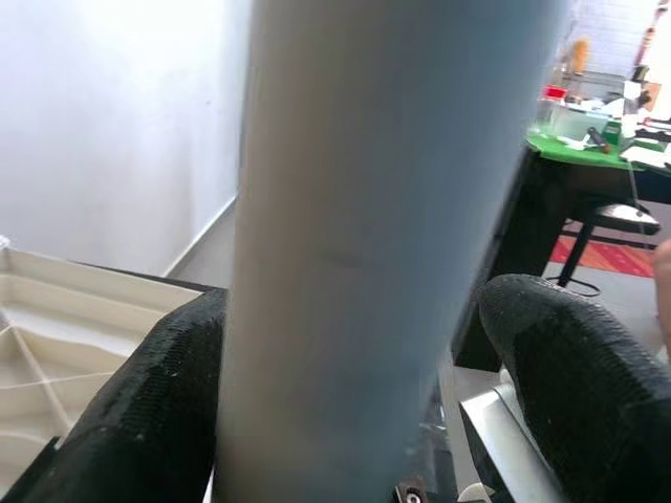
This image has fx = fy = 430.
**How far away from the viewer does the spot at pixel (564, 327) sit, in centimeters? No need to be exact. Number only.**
7

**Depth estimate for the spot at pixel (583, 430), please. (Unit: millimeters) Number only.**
64

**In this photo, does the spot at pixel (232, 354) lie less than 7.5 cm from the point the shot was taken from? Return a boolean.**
true

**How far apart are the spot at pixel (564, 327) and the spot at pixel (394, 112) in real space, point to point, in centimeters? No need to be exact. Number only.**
5

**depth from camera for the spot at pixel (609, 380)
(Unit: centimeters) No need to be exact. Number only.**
6

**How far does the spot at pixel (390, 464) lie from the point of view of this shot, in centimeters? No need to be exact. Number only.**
6

